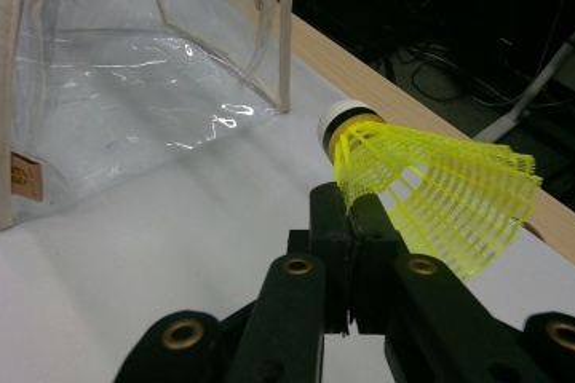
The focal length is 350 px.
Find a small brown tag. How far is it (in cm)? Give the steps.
Position in the image: (26, 168)
Edge pixels: (11, 176), (40, 176)
Span in the image = 40 − 11 = 29 px
Physical span ≈ 1.8 cm
Depth = focal length × physical span ÷ span in the image = 350 × 1.8 ÷ 29 = 21.7 cm
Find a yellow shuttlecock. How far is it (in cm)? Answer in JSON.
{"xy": [456, 187], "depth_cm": 12.1}
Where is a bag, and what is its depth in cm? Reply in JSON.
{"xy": [117, 82], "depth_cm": 33.4}
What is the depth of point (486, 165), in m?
0.108
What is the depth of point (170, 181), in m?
0.275
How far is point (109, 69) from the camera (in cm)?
34.3
